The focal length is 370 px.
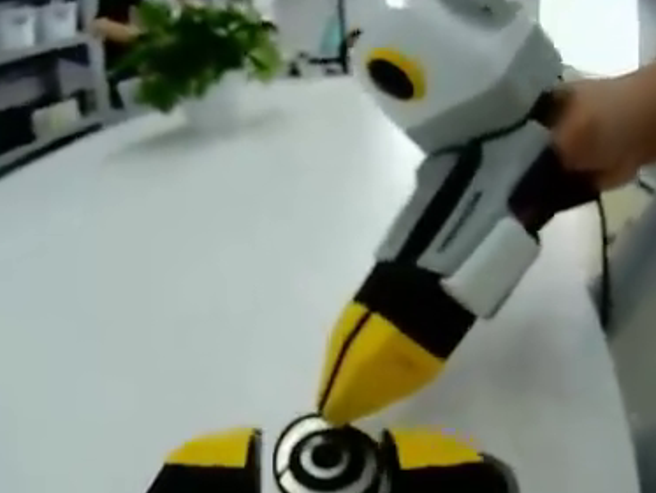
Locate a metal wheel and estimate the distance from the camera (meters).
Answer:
(331,469), 0.129 meters

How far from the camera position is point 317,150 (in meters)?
0.559

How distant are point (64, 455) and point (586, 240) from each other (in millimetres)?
441

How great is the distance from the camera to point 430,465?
3.20 inches

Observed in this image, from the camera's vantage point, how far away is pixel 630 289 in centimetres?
21.1

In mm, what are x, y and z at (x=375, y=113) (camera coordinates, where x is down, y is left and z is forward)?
(-299, -108, 802)

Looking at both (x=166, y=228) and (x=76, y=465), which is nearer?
(x=76, y=465)

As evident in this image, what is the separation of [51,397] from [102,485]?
0.261ft

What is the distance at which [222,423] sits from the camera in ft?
0.556

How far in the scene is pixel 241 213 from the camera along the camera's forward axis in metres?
0.377

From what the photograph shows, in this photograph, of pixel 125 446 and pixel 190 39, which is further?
pixel 190 39

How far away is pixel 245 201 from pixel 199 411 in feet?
0.879

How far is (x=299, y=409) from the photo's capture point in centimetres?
17.7

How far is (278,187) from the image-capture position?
435 mm

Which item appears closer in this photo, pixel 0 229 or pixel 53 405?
pixel 53 405

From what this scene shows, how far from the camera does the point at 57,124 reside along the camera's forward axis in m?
1.781

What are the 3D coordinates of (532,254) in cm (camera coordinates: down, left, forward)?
(0.2, -6.5, 10.7)

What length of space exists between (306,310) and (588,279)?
227 millimetres
